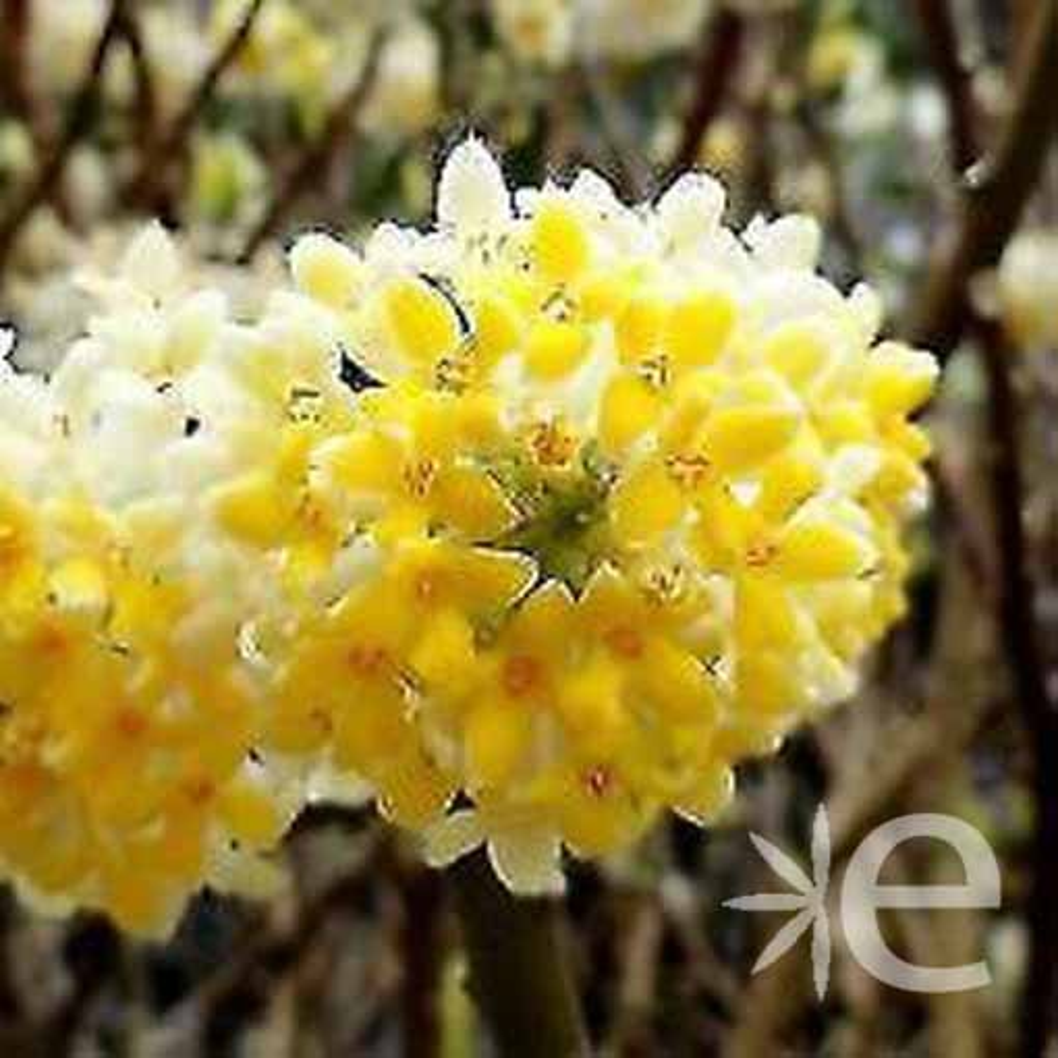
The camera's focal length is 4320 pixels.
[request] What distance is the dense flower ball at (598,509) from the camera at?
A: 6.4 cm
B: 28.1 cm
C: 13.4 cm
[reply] B
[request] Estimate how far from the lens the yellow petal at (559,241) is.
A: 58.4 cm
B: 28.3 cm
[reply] B
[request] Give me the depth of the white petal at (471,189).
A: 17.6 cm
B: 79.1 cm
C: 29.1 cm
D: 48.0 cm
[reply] C
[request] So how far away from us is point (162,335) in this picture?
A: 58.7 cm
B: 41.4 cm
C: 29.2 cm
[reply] C
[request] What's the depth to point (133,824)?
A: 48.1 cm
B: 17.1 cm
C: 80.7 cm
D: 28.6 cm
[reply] D
